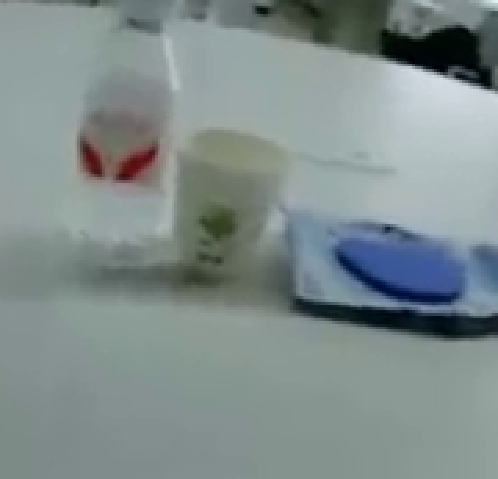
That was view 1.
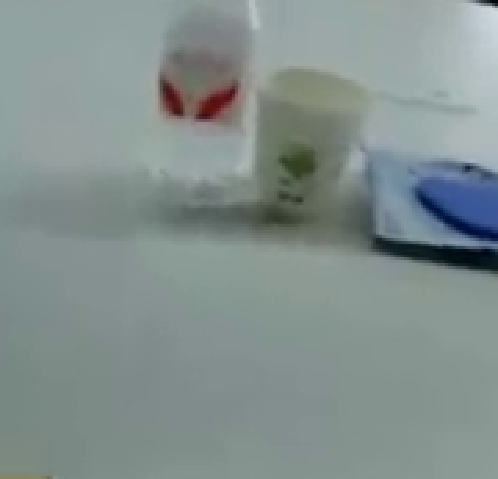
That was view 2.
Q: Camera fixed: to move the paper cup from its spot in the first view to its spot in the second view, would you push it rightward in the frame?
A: yes
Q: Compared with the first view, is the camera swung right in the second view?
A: no
